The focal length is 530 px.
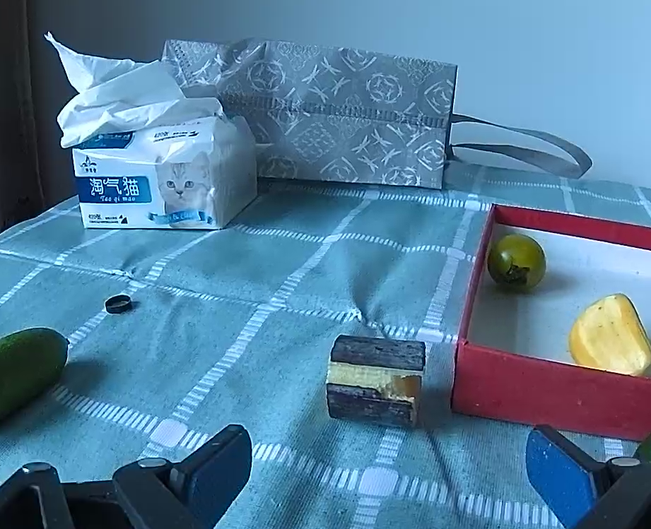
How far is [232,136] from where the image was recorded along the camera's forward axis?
399 millimetres

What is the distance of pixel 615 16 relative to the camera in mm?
601

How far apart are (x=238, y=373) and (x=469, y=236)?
0.215m

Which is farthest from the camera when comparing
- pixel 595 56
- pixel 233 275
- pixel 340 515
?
pixel 595 56

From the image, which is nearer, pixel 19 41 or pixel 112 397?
pixel 112 397

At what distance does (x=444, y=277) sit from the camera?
1.049ft

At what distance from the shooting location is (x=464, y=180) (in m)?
0.516

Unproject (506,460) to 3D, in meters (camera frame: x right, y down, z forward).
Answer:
(0.068, 0.074, 0.183)

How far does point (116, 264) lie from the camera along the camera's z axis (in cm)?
34.2

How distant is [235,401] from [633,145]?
2.280ft

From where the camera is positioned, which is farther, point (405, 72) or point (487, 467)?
point (405, 72)

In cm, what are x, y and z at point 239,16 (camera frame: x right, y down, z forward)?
(-14.5, -39.6, 77.4)

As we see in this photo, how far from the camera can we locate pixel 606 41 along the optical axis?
24.45 inches

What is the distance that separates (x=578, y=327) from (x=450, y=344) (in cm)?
6.4

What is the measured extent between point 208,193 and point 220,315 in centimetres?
13.1

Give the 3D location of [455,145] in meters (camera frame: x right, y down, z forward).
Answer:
(0.143, -0.135, 0.572)

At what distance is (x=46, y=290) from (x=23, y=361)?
0.371 feet

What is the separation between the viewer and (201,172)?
377 millimetres

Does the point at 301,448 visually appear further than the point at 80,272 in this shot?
No

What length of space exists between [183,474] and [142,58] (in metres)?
0.905

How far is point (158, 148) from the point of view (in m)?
0.379

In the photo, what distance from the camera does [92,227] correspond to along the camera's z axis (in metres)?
0.417

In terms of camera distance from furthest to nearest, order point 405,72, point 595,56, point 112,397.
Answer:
point 595,56
point 405,72
point 112,397
